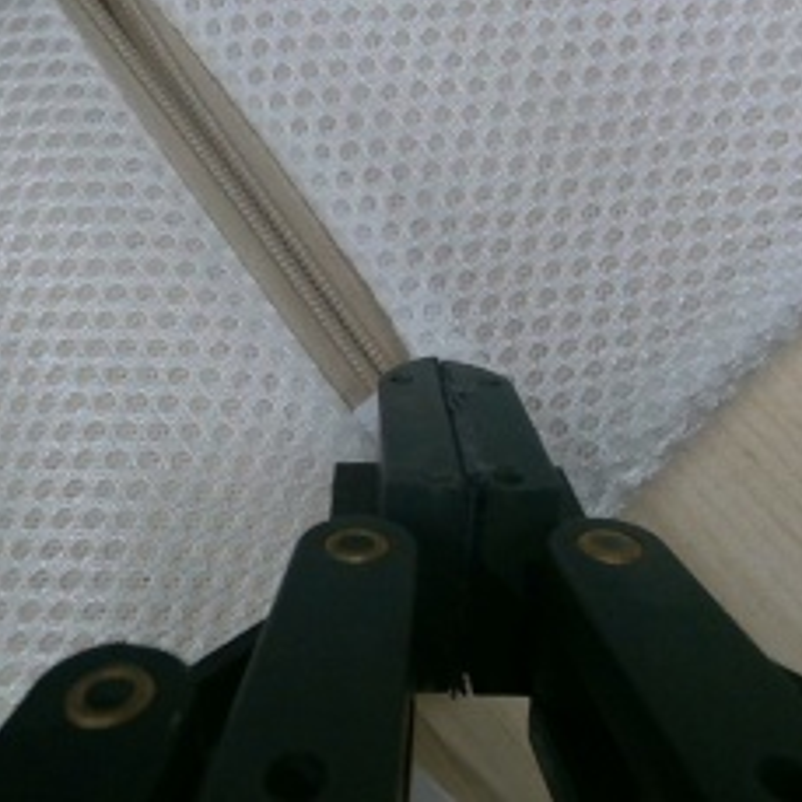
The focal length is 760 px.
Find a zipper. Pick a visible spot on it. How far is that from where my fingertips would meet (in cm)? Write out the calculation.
Where the fingertips would meet: at (433, 425), depth ≈ 11.2 cm
Zipper: at (229, 155), depth ≈ 12.2 cm
Ahead = object depth - fingertip depth = 12.2 - 11.2 = 1.0 cm
Right of the fingertips ≈ -3.2 cm
Down from the fingertips ≈ -4.3 cm
Straight-line distance = sqrt(ahead^2 + right^2 + down^2) = sqrt(1.0^2 + (-3.2)^2 + (-4.3)^2) = 5.5 cm
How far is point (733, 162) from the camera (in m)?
0.11
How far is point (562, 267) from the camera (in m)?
0.11
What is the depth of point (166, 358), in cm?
11.6
